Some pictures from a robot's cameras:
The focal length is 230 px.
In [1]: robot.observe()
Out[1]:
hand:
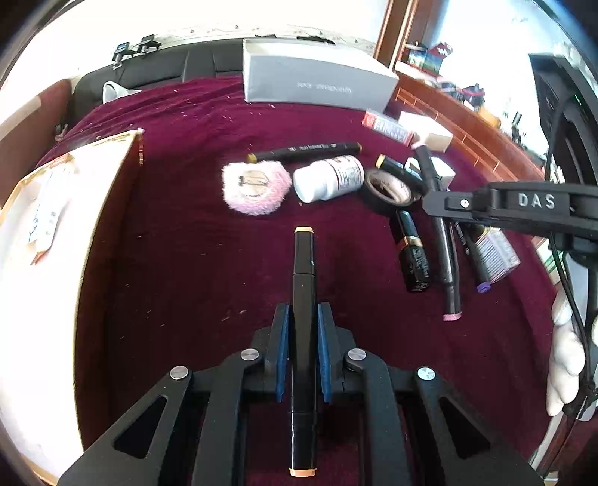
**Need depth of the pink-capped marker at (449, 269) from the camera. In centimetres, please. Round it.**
15

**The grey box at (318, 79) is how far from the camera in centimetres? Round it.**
32

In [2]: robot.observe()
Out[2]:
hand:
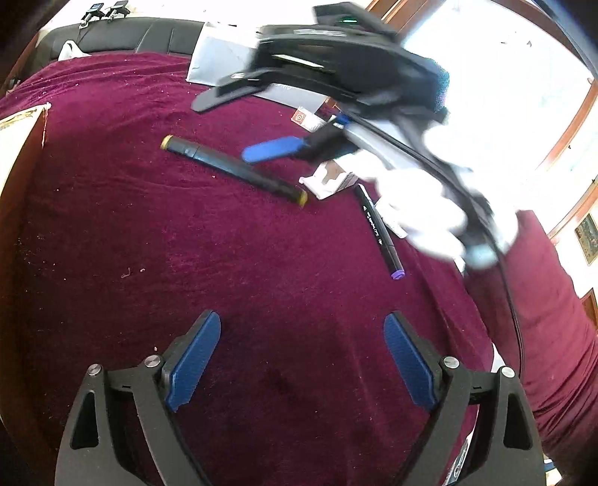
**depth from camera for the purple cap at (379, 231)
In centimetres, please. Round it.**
26

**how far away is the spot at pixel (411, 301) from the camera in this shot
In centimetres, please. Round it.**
23

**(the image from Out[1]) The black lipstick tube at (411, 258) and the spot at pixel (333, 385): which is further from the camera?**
black lipstick tube at (411, 258)

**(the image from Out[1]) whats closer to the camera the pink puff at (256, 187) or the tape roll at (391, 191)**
pink puff

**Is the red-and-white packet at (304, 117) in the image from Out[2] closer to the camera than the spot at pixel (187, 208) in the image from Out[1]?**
no

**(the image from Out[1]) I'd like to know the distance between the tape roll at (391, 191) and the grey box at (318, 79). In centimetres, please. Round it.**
26

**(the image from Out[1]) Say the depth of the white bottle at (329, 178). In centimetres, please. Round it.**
19

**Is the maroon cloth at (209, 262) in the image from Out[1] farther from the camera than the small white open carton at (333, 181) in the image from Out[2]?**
no

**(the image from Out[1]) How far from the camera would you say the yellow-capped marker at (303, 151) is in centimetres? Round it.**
23

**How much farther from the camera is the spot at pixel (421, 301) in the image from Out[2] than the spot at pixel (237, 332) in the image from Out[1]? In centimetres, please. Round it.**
11

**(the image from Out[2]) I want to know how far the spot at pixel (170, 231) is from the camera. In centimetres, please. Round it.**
13

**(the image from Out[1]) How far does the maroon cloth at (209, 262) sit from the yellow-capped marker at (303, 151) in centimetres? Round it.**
16

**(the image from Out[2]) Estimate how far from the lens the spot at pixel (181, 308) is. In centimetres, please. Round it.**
11

